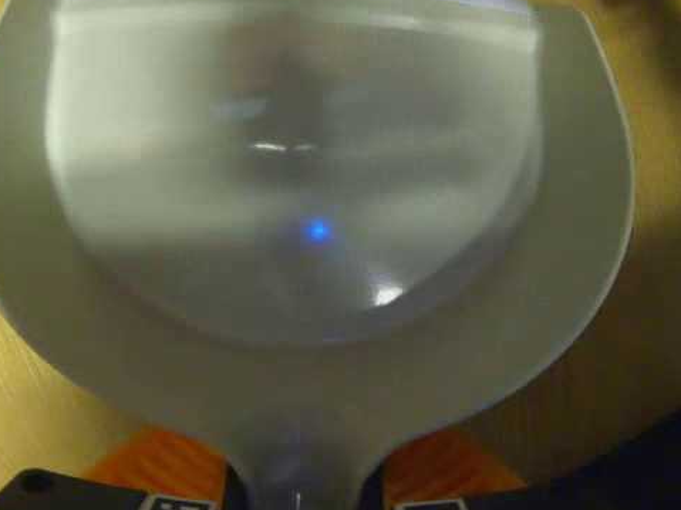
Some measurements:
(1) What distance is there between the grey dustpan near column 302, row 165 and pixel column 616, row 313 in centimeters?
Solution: ~14.9 cm
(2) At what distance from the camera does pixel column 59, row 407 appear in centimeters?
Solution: ~13.8 cm
